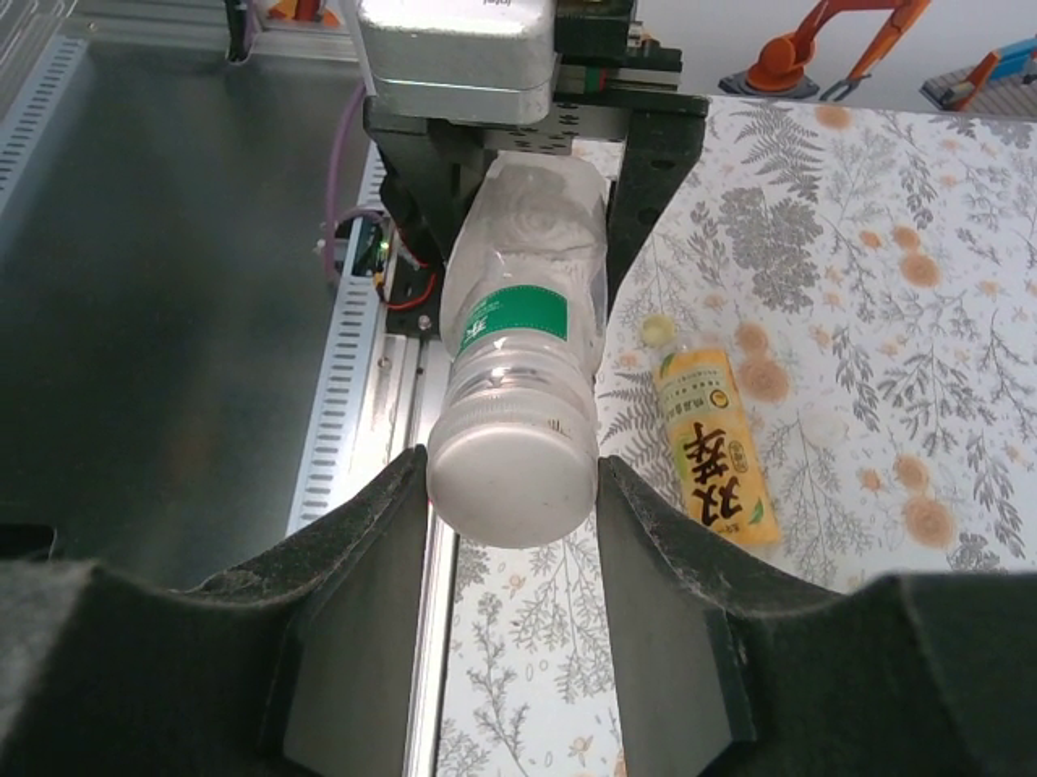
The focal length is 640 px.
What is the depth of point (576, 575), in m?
0.486
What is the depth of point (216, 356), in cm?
55.4
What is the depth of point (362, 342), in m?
0.566
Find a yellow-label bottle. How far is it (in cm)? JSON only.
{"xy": [716, 444], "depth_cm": 47.2}
